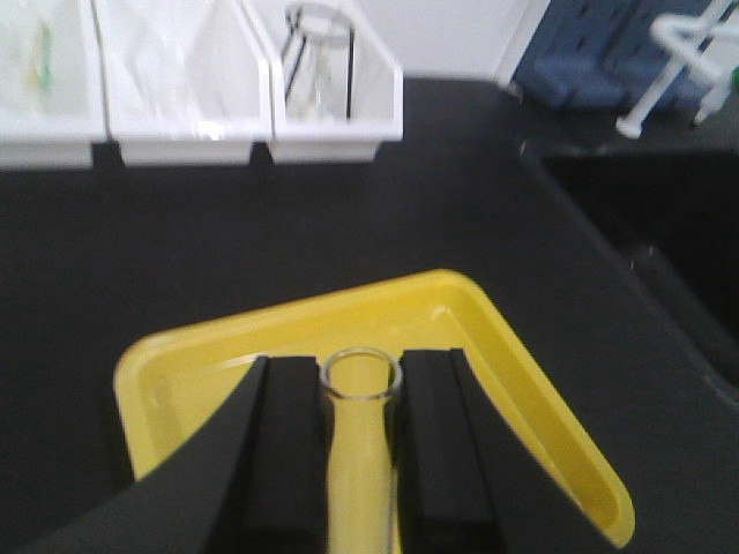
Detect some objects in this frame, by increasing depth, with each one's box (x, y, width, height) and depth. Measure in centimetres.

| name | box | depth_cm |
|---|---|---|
| yellow tray | [114, 270, 521, 277] | 41.8 |
| white plastic bin | [0, 0, 106, 169] | 59.3 |
| white plastic bin | [242, 0, 161, 164] | 66.8 |
| white plastic bin | [95, 0, 176, 165] | 69.1 |

